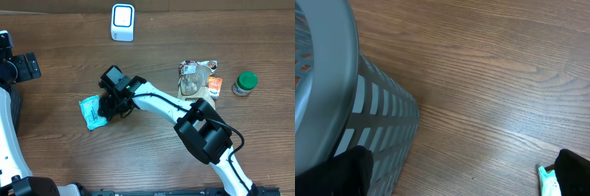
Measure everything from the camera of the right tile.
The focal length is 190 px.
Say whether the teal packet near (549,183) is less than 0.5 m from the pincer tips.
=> Yep.
